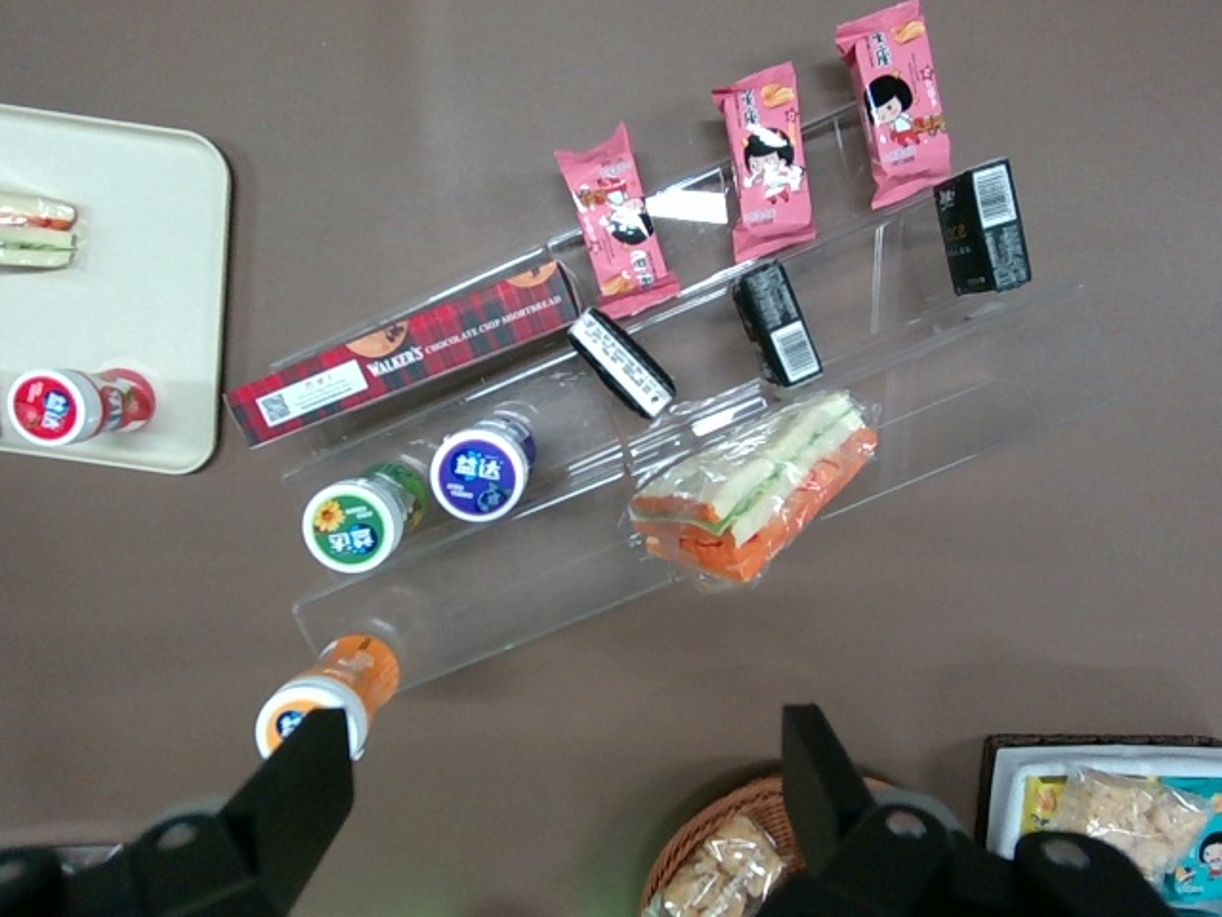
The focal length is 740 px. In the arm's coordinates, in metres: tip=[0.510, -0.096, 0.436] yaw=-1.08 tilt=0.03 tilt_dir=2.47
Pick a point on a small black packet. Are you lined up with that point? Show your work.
Small black packet: pixel (978, 201)
Going straight down, the gripper lands at: (627, 449)
Error right in the picture ~ 0.211 m
Error up in the picture ~ 0.158 m
Picture right, in the arm's axes = (cos(yaw), sin(yaw)) = (cos(-1.08), sin(-1.08)) = (0.471, -0.882)
Picture up, in the arm's axes = (-sin(yaw), cos(yaw)) = (0.882, 0.471)
Move = error right * picture right + error up * picture up = 0.211 * (0.471, -0.882) + 0.158 * (0.882, 0.471) = (0.239, -0.112) m
Goal = tip + move = (0.510, -0.096) + (0.239, -0.112) = (0.749, -0.208) m
Distance to move = sqrt(0.239**2 + (-0.112)**2) = 0.264 m
Lined up (within 0.02 m)? 0.264 >= 0.02, so no
